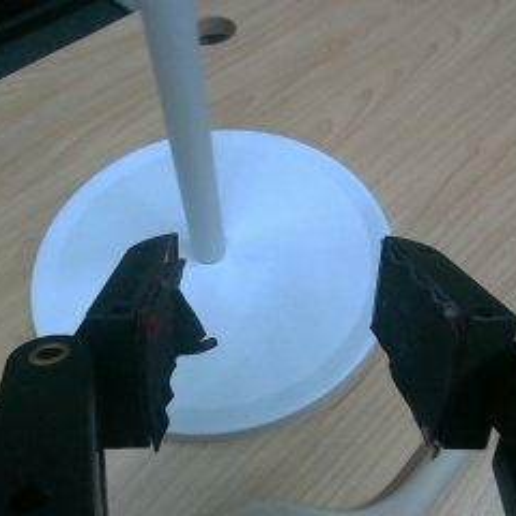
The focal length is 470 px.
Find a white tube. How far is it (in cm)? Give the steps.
Position in the image: (190, 162)
Endpoints: (167, 133), (210, 125)
Size in the image = √((210 − 167)² + (133 − 125)²) = 44 px
Actual size ≈ 1.8 cm
Distance = focal length × actual size / size in the image = 470 × 1.8 / 44 = 19.2 cm
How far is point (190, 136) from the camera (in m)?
0.199
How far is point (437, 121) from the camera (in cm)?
33.7
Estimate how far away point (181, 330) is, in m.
0.098
